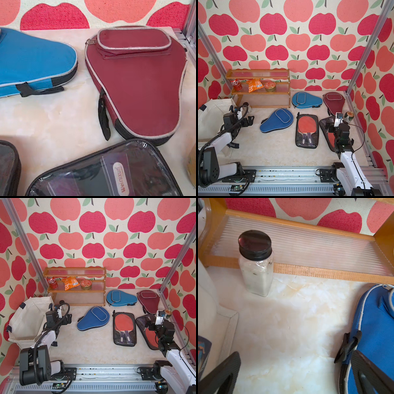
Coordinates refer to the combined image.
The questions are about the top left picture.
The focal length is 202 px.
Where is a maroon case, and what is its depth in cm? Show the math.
Pixel: (139, 82)
Edges: (92, 79), (181, 89)
Span in the image = √((181 - 92)² + (89 - 79)²) = 90 px
True span ≈ 14.4 cm
Distance from the camera = focal length · true span / span in the image = 202 · 14.4 / 90 = 32.3 cm
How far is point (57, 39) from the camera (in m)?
0.475
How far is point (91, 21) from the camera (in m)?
0.530
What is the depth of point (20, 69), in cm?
35.0
